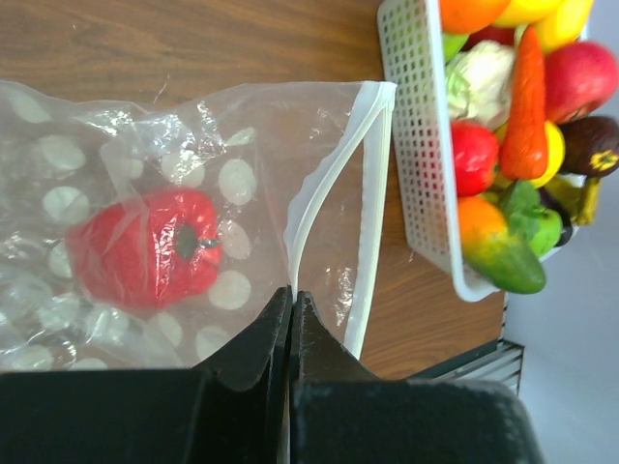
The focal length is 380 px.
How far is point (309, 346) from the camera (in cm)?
8.9
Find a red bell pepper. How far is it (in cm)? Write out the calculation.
Position in the image: (147, 253)
Endpoints: (76, 276), (216, 229)
Apparent size = √((216 − 76)² + (276 − 229)²) = 148 px
Physical size ≈ 9.8 cm
Distance = focal length × physical size ÷ apparent size = 380 × 9.8 ÷ 148 = 25.2 cm
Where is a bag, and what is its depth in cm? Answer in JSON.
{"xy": [156, 224], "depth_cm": 25.1}
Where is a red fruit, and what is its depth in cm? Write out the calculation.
Position in the image: (583, 68)
Endpoints: (581, 42), (583, 115)
Apparent size = √((583 − 581)² + (115 − 42)²) = 73 px
Physical size ≈ 7.0 cm
Distance = focal length × physical size ÷ apparent size = 380 × 7.0 ÷ 73 = 36.4 cm
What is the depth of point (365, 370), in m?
0.074
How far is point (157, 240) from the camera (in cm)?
25.1
